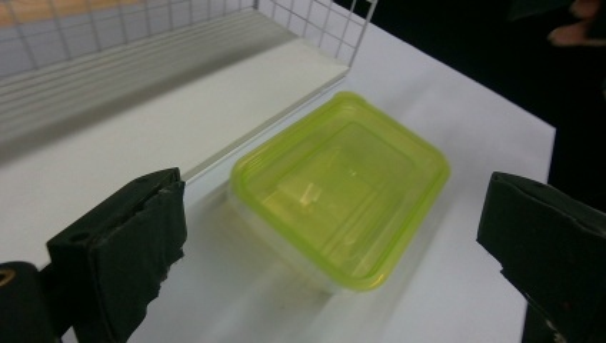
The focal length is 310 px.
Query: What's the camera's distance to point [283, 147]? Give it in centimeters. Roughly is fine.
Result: 22 cm.
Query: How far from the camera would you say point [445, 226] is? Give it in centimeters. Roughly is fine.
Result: 27 cm.
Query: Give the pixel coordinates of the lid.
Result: [399, 236]
